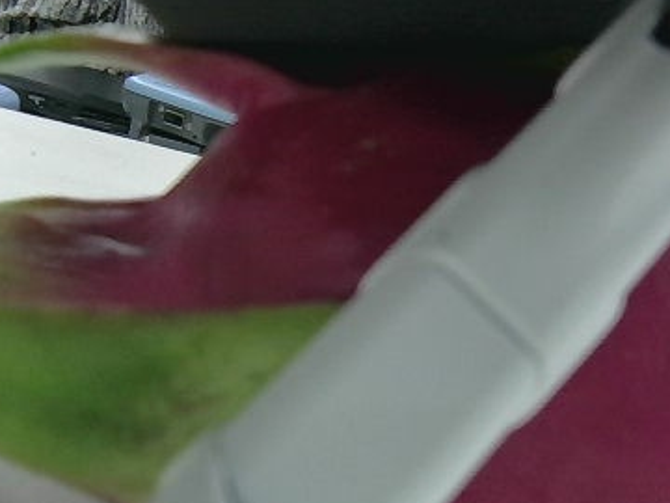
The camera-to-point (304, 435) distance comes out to 7 cm.
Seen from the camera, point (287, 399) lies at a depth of 7 cm.
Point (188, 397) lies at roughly 8 cm from the camera.
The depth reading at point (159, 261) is 9 cm.
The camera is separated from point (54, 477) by 9 cm.
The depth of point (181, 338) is 8 cm.
